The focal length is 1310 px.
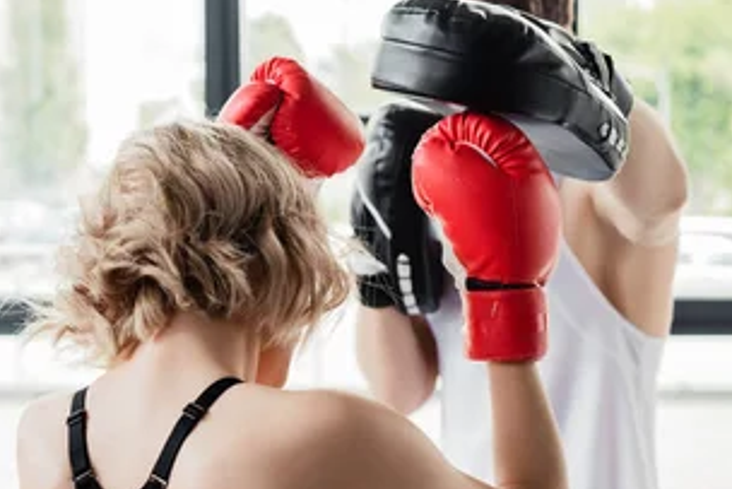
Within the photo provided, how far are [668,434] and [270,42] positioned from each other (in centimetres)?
201

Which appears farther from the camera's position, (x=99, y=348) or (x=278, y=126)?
(x=278, y=126)

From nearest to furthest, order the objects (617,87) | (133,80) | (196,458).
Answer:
(196,458) → (617,87) → (133,80)

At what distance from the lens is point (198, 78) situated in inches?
176

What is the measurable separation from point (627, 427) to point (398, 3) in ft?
2.04

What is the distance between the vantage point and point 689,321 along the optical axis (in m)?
4.37

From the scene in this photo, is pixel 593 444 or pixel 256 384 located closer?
pixel 256 384

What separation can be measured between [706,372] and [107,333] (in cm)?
387

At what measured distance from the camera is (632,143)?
1512 millimetres

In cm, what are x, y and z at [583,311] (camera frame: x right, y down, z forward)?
(26, 8, 155)

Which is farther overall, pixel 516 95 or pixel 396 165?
pixel 396 165

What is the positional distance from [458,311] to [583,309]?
0.54 feet

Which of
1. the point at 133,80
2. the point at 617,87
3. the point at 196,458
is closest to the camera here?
the point at 196,458

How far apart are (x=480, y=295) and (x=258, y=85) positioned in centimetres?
43

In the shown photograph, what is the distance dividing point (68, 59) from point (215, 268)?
3619mm

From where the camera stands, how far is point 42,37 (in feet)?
14.7

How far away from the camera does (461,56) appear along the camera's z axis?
1.15 m

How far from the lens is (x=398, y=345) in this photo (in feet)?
5.56

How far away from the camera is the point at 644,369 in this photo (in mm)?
1576

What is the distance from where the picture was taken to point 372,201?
163 cm

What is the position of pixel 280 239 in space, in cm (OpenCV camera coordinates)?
(-7, 0, 108)

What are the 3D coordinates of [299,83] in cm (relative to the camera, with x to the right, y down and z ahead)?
(-7, -18, 144)

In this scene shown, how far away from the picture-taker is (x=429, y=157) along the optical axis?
1194 mm
